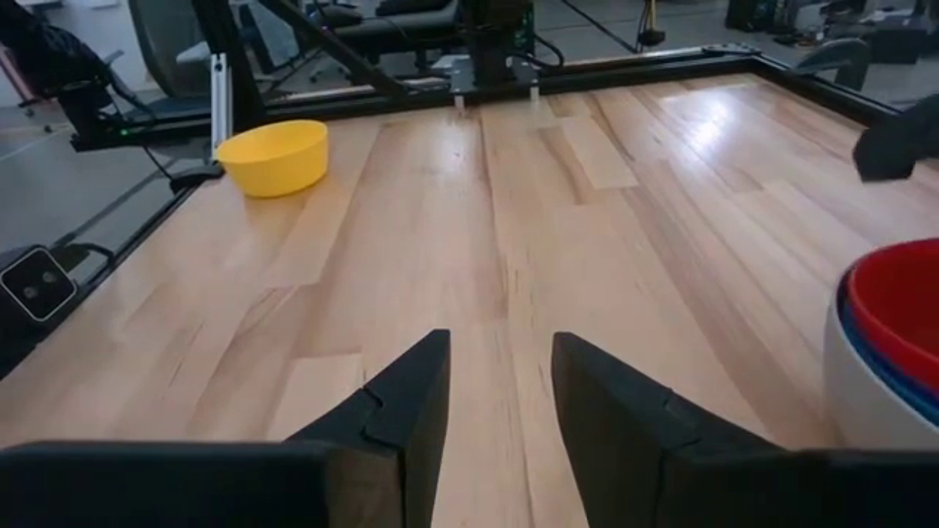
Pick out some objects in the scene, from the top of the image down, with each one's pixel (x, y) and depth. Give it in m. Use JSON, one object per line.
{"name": "black office chair", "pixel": [395, 27], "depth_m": 1.028}
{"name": "yellow bowl", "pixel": [282, 159], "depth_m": 0.482}
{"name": "red bowl", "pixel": [892, 291], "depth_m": 0.199}
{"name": "blue bowl", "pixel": [922, 399], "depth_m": 0.148}
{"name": "white bowl", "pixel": [867, 414], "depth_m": 0.164}

